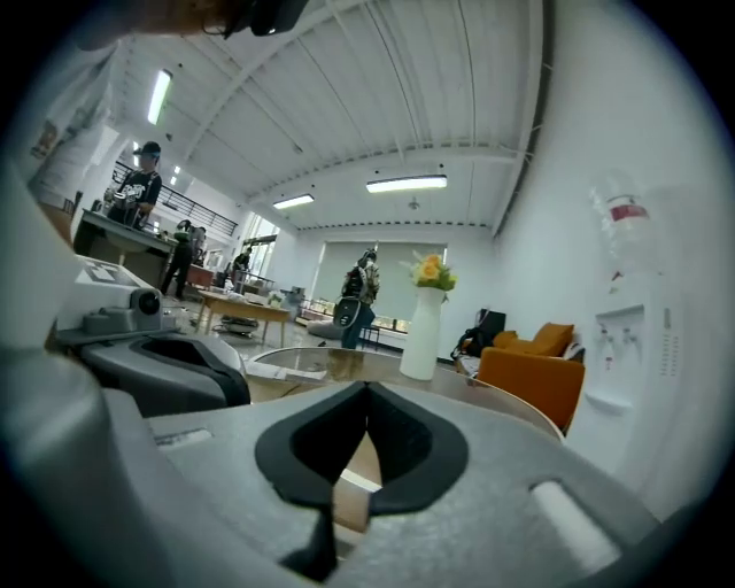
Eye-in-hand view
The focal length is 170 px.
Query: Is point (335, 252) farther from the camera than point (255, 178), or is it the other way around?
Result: point (335, 252)
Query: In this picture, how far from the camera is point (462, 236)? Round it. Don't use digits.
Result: eleven feet
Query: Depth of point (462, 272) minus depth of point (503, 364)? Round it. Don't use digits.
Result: eight feet
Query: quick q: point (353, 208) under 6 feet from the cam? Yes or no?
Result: no
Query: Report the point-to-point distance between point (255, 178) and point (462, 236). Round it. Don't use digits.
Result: sixteen feet
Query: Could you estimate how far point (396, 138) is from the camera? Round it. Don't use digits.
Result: six feet
